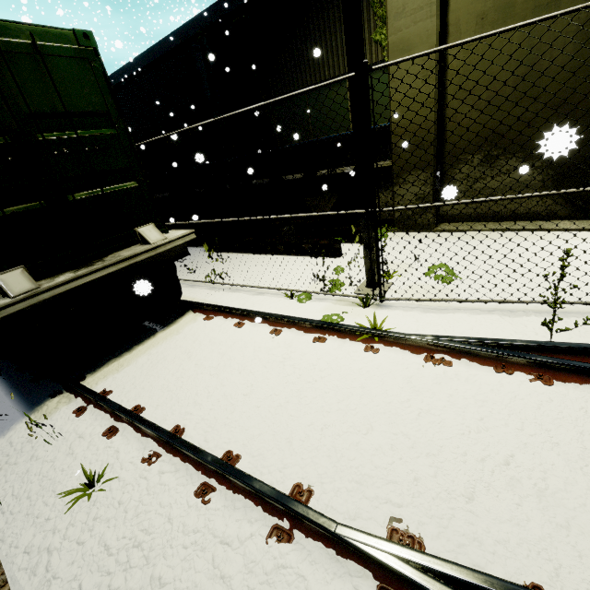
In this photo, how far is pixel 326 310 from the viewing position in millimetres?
4539

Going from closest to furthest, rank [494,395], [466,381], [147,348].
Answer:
[494,395]
[466,381]
[147,348]

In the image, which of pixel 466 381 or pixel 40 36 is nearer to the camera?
pixel 466 381

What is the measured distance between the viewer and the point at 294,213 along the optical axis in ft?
28.9

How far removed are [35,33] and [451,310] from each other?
20.1 feet

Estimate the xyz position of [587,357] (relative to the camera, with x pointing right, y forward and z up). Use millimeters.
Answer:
(2705, 2727, -575)

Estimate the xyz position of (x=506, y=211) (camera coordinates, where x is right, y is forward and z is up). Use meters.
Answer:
(4.81, 6.71, 1.90)

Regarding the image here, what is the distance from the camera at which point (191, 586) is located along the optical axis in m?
1.85

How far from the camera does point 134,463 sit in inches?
106

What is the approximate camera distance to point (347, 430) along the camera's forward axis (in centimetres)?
261

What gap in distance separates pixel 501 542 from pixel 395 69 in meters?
7.73

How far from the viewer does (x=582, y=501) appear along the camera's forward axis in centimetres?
187

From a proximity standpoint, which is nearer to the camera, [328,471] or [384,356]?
[328,471]

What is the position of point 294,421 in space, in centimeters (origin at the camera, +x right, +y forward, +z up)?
(0, 280, -120)

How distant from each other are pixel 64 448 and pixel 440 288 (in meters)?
5.39

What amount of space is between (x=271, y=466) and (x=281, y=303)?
292 cm

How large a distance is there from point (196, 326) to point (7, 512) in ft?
9.09

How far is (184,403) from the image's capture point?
331 cm

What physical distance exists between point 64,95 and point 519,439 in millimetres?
5993

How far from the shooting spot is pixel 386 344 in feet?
11.5

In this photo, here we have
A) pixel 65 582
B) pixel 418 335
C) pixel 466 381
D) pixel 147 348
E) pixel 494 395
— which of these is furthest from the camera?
pixel 147 348

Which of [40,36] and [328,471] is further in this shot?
[40,36]

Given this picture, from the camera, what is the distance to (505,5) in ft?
17.4
